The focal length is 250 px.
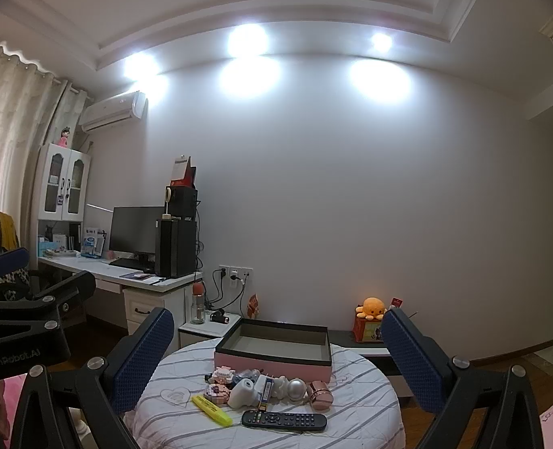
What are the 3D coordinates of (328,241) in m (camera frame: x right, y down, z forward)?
(0.345, 0.111, 1.632)

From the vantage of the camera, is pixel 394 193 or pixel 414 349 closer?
pixel 414 349

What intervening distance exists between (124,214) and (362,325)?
189.2 cm

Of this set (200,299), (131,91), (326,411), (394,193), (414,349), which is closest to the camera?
(414,349)

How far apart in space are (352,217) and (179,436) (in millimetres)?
1555

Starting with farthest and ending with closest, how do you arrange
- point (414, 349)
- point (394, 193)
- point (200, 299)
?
point (394, 193), point (200, 299), point (414, 349)

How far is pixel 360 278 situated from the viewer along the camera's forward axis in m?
1.589

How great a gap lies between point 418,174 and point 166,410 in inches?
73.98

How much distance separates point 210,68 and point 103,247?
73.57 inches

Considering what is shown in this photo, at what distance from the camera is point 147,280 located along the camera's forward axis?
1.270 meters

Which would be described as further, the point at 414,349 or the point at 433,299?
the point at 433,299

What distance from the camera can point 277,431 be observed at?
0.314 m

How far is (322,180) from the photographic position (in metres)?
1.656

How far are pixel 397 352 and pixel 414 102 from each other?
6.885 feet

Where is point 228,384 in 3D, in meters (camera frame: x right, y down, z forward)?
(-0.103, 0.338, 0.441)

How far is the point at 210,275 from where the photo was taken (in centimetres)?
173.0

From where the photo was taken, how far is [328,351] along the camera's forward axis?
594 millimetres

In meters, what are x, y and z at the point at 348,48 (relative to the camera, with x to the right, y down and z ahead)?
(0.577, -1.446, 1.594)

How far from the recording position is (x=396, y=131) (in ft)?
5.246

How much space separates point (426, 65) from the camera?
5.022 feet

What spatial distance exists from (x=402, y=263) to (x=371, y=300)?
0.376 metres

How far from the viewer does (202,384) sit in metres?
0.443

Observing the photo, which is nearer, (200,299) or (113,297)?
(200,299)
